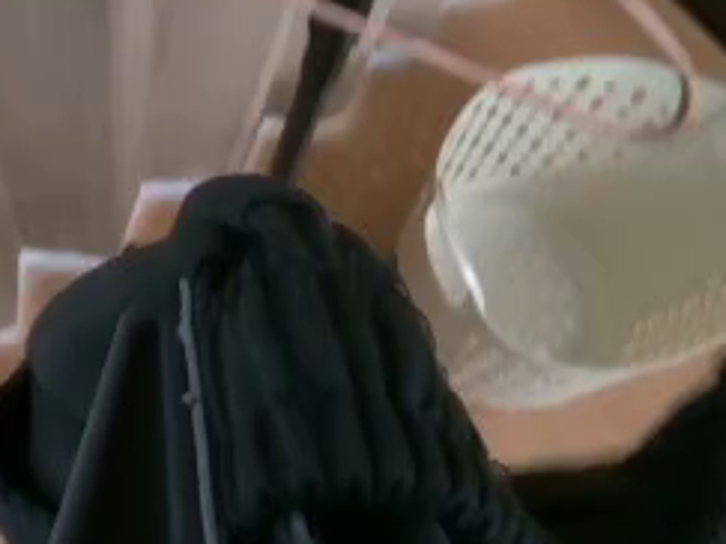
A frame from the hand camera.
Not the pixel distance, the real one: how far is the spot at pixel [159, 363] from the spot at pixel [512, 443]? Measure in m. 1.30
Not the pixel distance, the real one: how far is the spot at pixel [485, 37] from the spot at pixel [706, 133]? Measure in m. 0.46
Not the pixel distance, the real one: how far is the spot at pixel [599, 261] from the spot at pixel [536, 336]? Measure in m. 0.14
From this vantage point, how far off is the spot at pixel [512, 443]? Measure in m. 1.37
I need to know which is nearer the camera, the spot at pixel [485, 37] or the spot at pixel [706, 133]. spot at pixel [706, 133]
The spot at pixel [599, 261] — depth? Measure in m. 1.45
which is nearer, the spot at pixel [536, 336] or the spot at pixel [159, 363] spot at pixel [159, 363]
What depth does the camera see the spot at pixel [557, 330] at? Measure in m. 1.43
